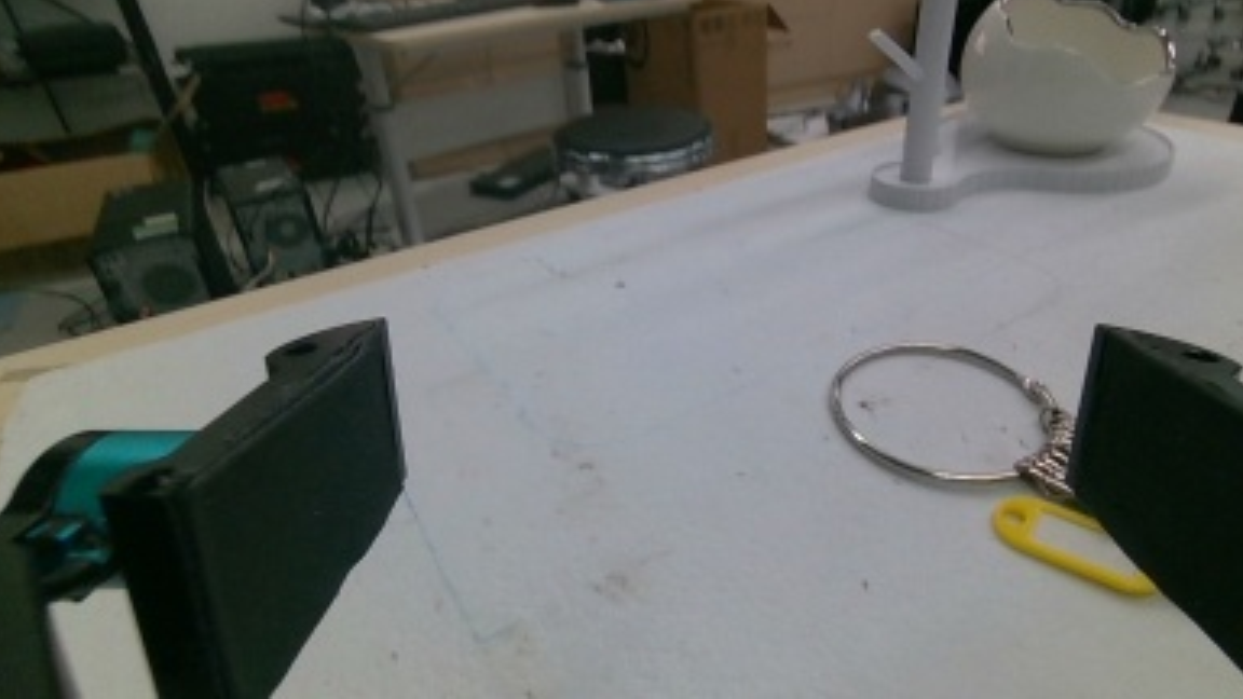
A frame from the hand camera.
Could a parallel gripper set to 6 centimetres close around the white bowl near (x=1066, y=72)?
nope
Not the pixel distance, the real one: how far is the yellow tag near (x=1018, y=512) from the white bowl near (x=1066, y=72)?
34.3 centimetres
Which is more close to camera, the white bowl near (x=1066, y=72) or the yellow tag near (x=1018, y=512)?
the yellow tag
